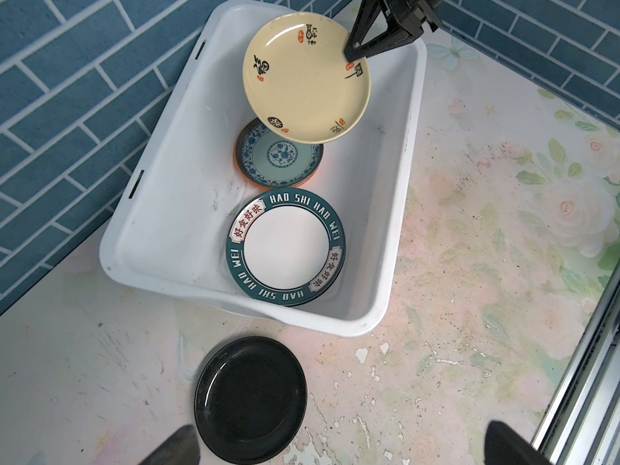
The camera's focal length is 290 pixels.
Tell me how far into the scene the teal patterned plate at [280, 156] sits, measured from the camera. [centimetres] 52.2 centimetres.
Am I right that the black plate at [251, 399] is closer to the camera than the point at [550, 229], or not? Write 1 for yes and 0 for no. 1
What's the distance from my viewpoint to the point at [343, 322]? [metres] 0.287 metres.
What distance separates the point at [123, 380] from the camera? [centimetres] 42.4 centimetres.
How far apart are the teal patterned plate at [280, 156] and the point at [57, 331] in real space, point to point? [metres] 0.416 metres.
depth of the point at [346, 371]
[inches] 15.7 inches.
